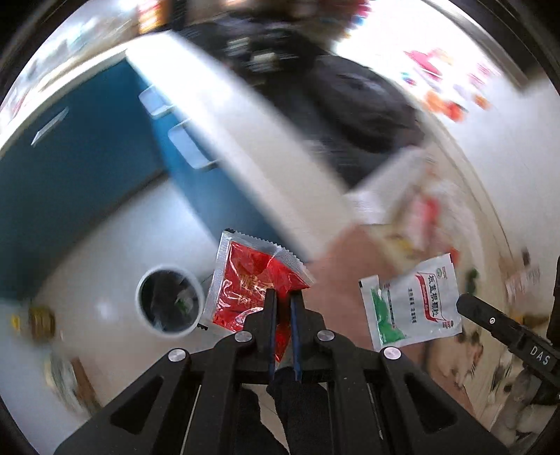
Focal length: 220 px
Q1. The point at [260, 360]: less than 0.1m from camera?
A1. yes

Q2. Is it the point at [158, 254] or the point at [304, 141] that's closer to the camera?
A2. point at [304, 141]

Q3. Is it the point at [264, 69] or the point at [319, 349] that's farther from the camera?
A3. point at [264, 69]

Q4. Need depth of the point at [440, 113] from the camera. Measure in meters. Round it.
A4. 0.40

